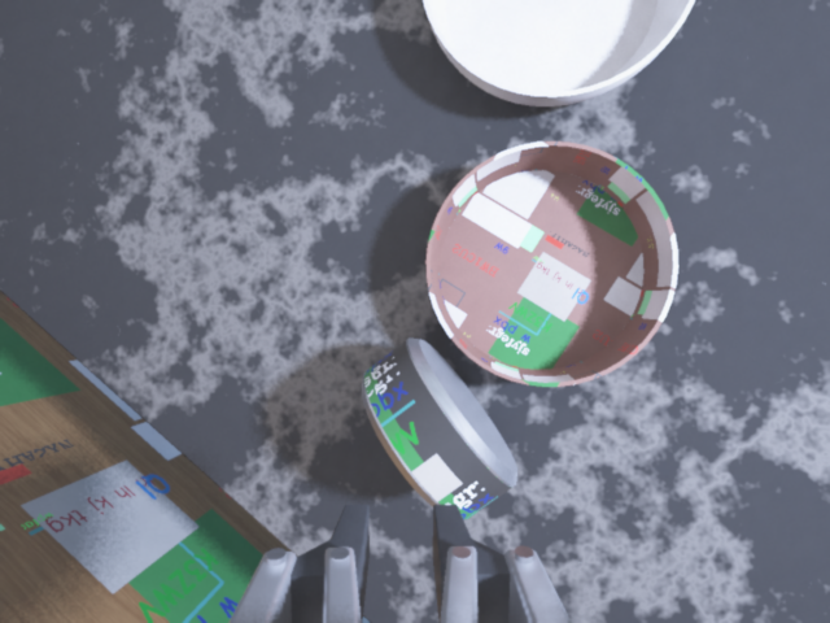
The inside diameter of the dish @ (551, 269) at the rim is 0.12 m.
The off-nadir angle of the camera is 7 degrees.
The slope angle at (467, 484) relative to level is 31 degrees.
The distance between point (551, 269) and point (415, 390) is 0.12 m.
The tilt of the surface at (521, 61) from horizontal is 0 degrees.
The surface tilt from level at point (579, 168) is 85 degrees.
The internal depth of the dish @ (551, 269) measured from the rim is 0.03 m.
